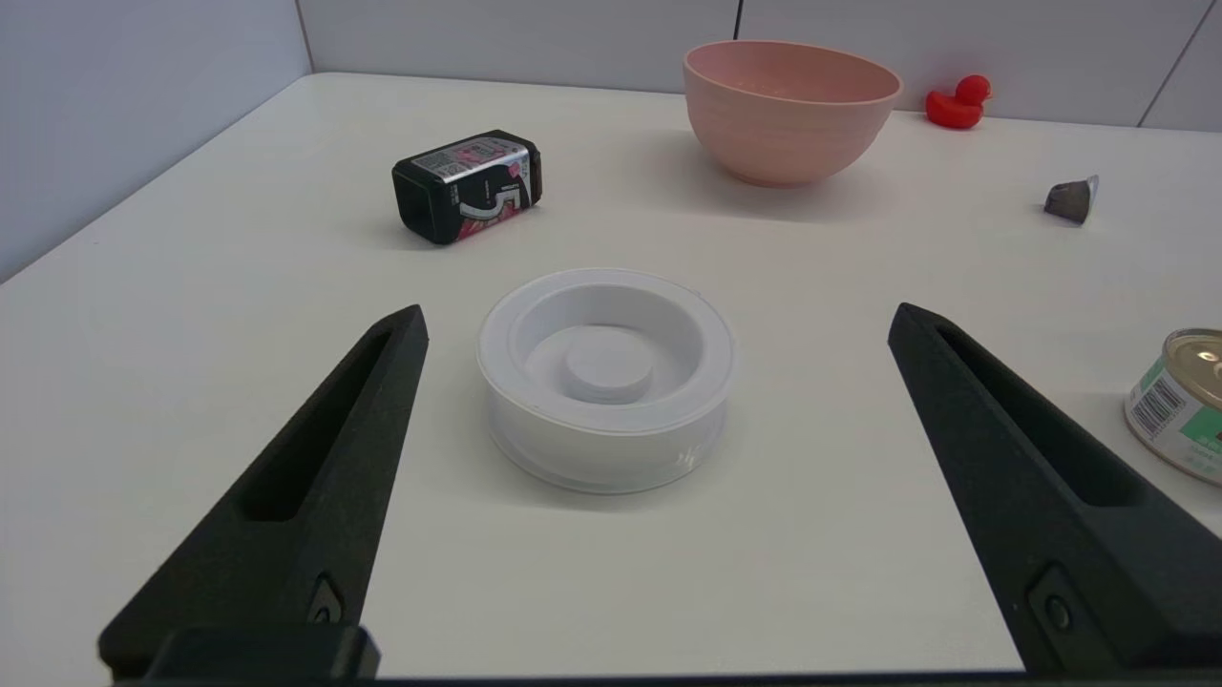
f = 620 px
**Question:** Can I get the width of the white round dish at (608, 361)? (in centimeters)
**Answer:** 9.1

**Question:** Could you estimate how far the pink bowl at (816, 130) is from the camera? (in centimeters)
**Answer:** 37.7

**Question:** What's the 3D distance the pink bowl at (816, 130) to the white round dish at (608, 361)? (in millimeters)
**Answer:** 222

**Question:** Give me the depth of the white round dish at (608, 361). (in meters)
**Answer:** 0.259

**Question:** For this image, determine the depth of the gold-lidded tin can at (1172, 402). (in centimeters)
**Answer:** 25.1

